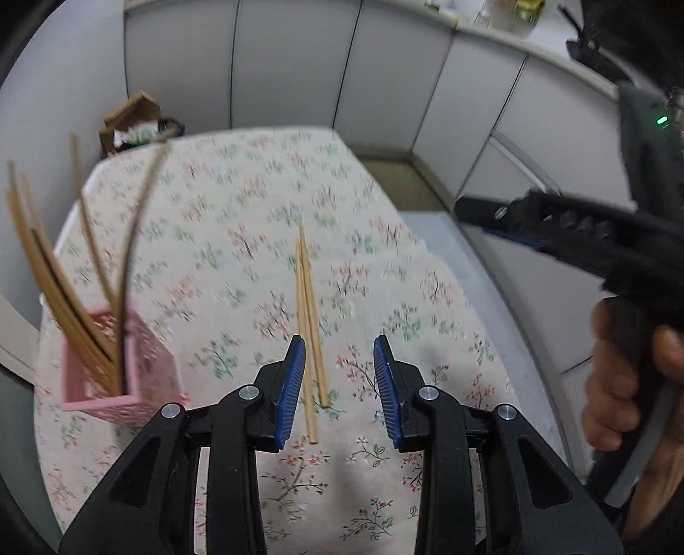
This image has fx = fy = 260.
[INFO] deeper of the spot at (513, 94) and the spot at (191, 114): the spot at (191, 114)
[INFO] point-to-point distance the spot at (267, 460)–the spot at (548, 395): 86.6 centimeters
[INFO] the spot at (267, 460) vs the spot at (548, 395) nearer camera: the spot at (267, 460)
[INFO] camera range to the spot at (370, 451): 20.3 centimeters
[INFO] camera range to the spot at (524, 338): 69.8 centimeters
